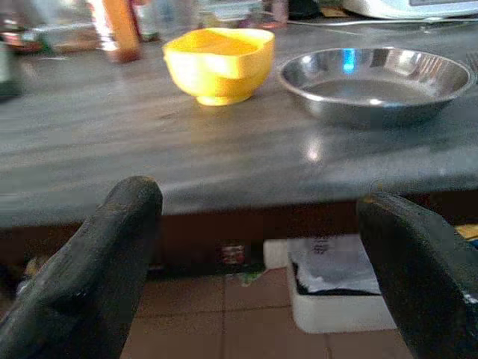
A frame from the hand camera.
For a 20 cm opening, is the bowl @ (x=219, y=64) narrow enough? yes
